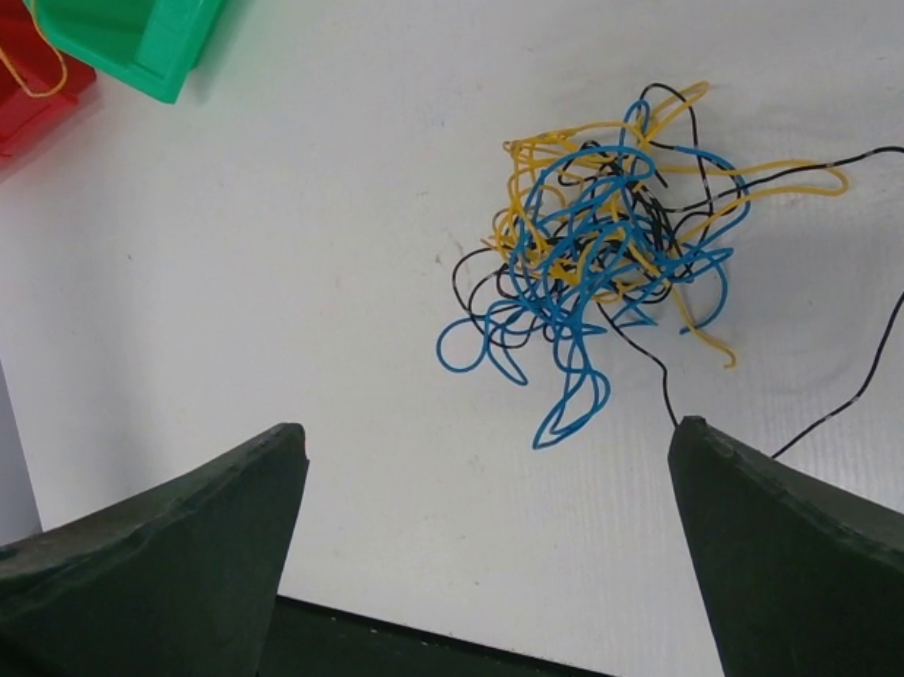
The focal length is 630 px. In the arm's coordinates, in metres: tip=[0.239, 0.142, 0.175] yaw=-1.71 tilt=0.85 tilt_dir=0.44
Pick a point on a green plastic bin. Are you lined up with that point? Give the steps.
Green plastic bin: at (138, 37)
Going straight down, the gripper lands at: (681, 332)
Gap right in the image ≈ -0.332 m
Gap up in the image ≈ 0.165 m
Image right, in the arm's axes = (cos(yaw), sin(yaw)) = (cos(-1.71), sin(-1.71)) = (-0.139, -0.990)
Image up, in the arm's axes = (-sin(yaw), cos(yaw)) = (0.990, -0.139)
Move = gap right * image right + gap up * image up = -0.332 * (-0.139, -0.990) + 0.165 * (0.990, -0.139) = (0.209, 0.306) m
Goal = tip + move = (0.239, 0.142) + (0.209, 0.306) = (0.448, 0.448) m
Length of the move = sqrt(0.209^2 + 0.306^2) = 0.371 m
Lined up (within 0.02 m)? 0.371 >= 0.02, so no
